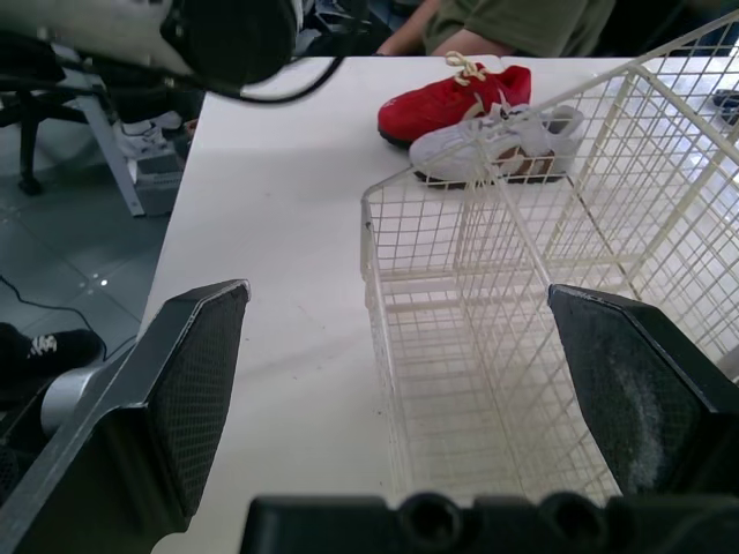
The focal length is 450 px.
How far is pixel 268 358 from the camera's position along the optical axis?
0.31 meters

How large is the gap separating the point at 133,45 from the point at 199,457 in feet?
0.82

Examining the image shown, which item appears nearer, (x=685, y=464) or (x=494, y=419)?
(x=685, y=464)

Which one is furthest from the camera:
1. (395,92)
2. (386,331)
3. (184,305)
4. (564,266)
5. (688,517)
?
(395,92)

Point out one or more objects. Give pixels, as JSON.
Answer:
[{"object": "person", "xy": [508, 22]}]

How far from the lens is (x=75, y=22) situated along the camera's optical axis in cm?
23.3

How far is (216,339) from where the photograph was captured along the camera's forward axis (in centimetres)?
8.0

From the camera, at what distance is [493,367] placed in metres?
0.30

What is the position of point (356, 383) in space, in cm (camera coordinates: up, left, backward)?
(-6.9, 0.9, -29.5)

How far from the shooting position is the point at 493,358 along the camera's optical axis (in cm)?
30.9

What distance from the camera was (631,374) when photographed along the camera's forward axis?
7.2 cm

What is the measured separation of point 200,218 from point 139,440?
0.37 meters

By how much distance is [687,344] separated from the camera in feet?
0.23

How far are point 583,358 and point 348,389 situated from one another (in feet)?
0.72

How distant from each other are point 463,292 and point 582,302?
25.8cm

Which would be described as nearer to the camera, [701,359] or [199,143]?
[701,359]

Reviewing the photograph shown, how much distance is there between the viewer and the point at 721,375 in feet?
0.21

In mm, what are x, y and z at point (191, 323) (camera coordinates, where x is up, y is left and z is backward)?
(-7, 28, -71)
